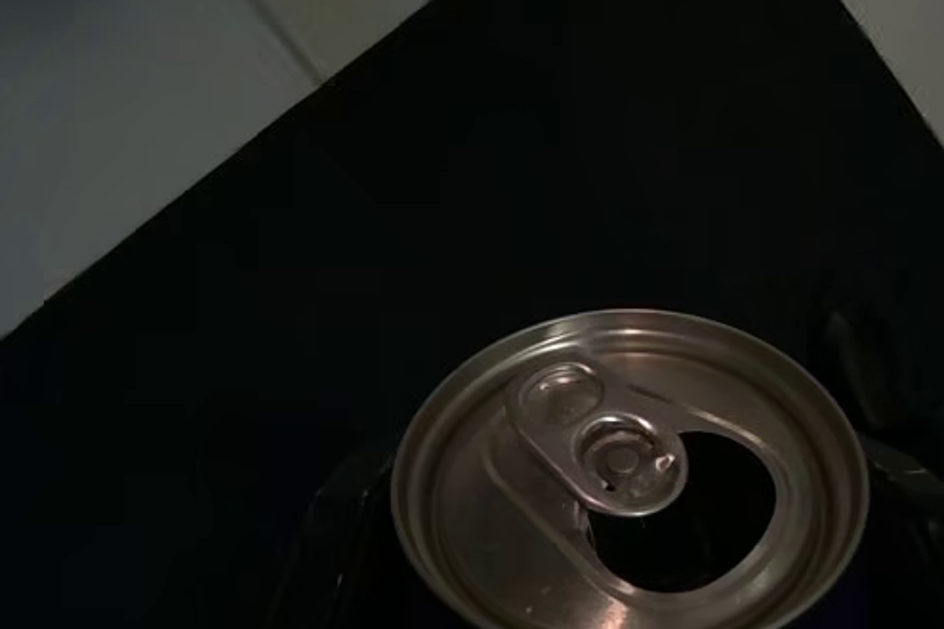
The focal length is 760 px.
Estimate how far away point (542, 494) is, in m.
0.078
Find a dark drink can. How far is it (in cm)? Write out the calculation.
Pixel: (632, 492)
Edge pixels: (412, 563), (853, 563)
Apparent span = 853 − 412 = 441 px
Actual span ≈ 4.1 cm
Depth = focal length × actual span ÷ apparent span = 760 × 4.1 ÷ 441 = 7.1 cm
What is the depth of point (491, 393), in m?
0.087
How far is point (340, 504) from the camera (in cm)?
7.8
